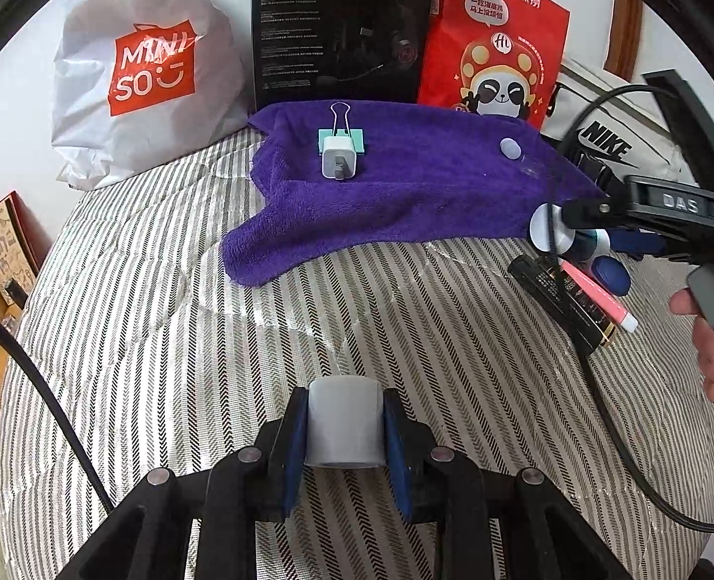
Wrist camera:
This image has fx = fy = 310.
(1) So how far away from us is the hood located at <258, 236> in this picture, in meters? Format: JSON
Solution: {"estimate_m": null}
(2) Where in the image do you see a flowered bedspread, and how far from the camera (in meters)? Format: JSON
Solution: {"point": null, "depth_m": null}
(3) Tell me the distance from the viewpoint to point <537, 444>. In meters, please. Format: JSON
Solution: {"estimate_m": 0.112}
